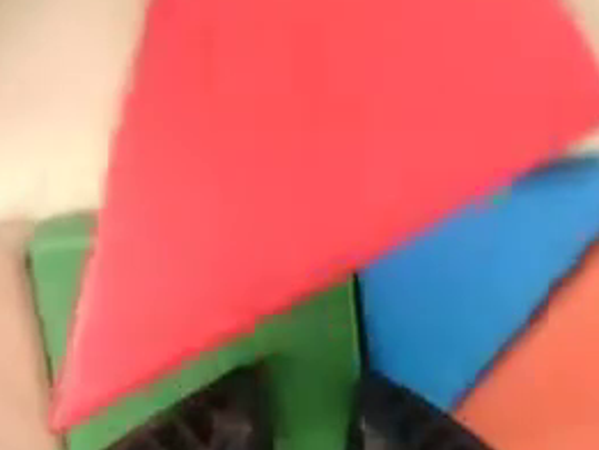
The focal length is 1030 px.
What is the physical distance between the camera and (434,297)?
0.400 ft

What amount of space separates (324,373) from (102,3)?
0.050 m

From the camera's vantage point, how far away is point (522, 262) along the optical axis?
0.394 ft

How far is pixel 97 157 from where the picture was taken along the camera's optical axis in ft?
0.404

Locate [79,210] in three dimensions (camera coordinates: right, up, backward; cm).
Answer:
(-2.6, 0.2, -12.5)

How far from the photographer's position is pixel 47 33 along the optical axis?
0.119 meters

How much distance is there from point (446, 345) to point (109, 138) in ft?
0.154

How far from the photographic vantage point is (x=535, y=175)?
11.9 centimetres

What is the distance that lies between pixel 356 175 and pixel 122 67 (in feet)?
0.101

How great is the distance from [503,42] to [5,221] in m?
0.062

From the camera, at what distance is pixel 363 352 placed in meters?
0.127

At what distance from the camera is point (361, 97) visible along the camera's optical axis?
109mm

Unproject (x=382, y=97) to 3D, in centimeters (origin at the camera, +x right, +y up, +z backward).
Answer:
(0.9, 1.3, -10.9)

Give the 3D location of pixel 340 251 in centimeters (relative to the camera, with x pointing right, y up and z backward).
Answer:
(0.4, -0.3, -11.2)

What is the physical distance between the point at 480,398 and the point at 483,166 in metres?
0.030

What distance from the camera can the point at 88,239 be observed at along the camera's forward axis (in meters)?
0.119

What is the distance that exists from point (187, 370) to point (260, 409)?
1.1 centimetres

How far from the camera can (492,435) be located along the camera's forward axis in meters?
0.123
